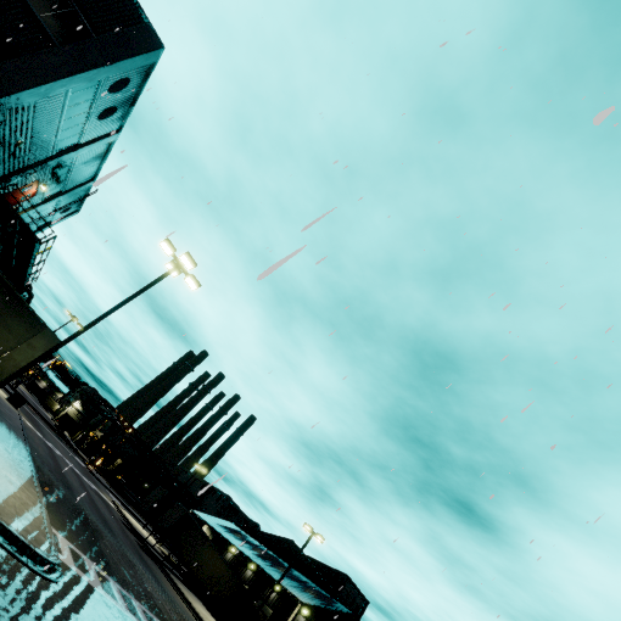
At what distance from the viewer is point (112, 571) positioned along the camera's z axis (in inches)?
619

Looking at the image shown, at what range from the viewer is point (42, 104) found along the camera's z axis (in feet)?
52.7

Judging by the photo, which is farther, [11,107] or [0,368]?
[0,368]

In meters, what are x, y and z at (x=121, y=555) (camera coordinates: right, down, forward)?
(-10.74, 13.93, 20.47)

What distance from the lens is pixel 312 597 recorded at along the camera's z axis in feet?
107

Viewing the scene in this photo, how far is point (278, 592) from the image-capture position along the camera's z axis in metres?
38.8

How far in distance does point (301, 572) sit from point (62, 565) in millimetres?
35789

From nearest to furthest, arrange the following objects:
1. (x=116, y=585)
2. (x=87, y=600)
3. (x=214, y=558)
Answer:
(x=87, y=600)
(x=116, y=585)
(x=214, y=558)

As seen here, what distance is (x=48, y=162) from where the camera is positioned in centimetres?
2126

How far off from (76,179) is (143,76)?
12.1 m

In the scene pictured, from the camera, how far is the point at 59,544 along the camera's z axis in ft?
40.9

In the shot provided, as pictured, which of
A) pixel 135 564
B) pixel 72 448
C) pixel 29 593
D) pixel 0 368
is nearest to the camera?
pixel 29 593

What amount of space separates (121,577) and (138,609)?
103 inches

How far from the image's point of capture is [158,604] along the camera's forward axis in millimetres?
18099

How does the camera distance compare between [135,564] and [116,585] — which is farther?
[135,564]

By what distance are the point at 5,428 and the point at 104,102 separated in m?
18.6

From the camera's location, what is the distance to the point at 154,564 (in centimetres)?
2943

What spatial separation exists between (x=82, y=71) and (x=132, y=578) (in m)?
22.4

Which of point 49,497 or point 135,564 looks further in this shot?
point 135,564

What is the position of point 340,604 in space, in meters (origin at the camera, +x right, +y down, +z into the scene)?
(2.71, 27.76, 34.42)

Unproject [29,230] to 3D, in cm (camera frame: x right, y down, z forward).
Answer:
(-1583, -434, 2174)

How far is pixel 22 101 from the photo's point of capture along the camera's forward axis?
1463 centimetres

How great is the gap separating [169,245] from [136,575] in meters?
17.7
